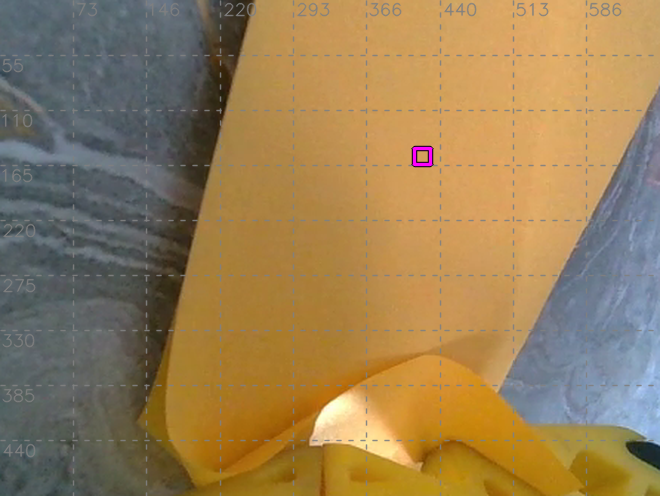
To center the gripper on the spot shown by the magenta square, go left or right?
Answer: Right.
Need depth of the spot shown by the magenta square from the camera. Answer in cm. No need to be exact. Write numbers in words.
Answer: Eight centimetres.
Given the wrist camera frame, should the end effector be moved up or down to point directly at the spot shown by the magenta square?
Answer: Up.
